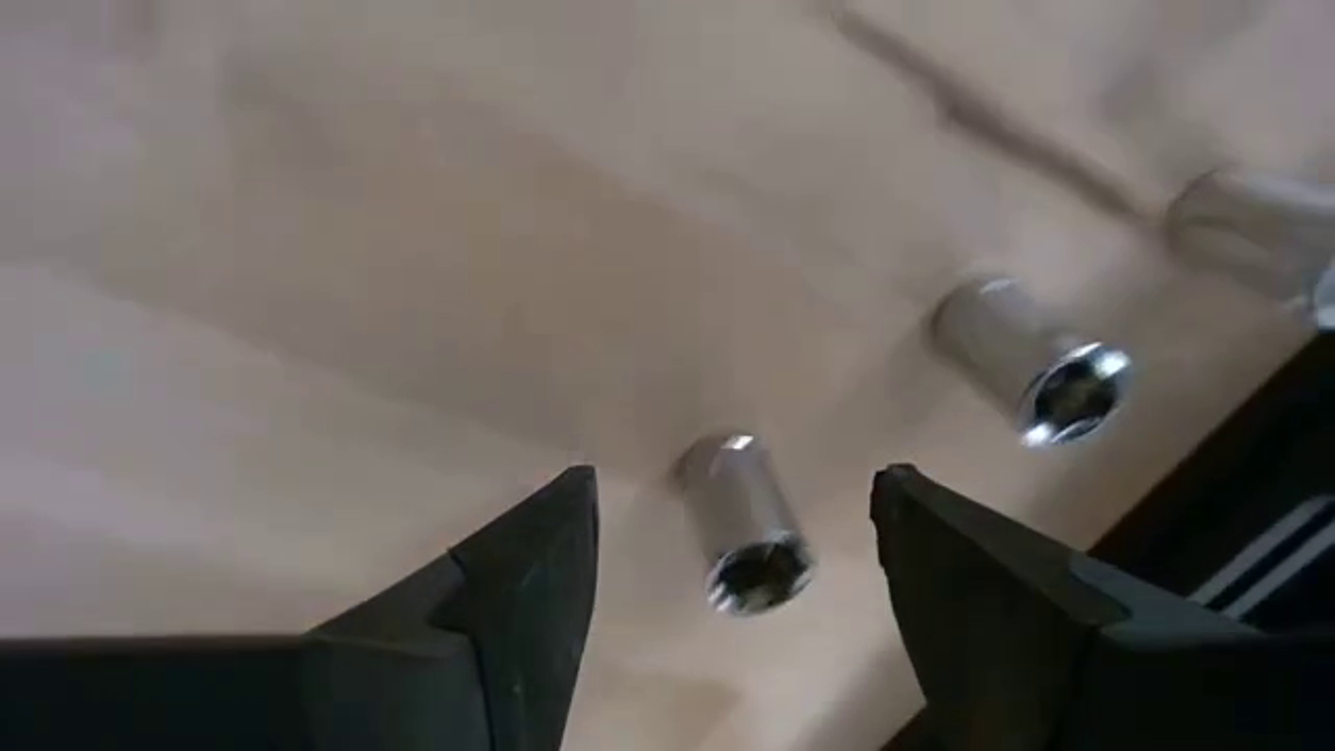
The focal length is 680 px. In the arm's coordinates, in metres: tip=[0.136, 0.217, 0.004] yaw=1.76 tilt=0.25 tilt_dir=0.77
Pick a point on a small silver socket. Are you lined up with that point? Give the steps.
Small silver socket: pixel (735, 524)
Going straight down, the gripper lands at: (742, 486)
Gap right in the image ≈ -0.002 m
Gap up in the image ≈ -0.005 m
Image right, in the arm's axes = (cos(yaw), sin(yaw)) = (cos(1.76), sin(1.76)) = (-0.188, 0.982)
Image up, in the arm's axes = (-sin(yaw), cos(yaw)) = (-0.982, -0.188)
Move = gap right × image right + gap up × image up = -0.002 × (-0.188, 0.982) + (-0.005) × (-0.982, -0.188) = (0.005, -0.001) m
New position = tip + move = (0.136, 0.217) + (0.005, -0.001) = (0.141, 0.216) m
Length of the move = √(0.005² + (-0.001)²) = 0.005 m
Lined up (within 0.02 m)? 0.005 < 0.02, so yes
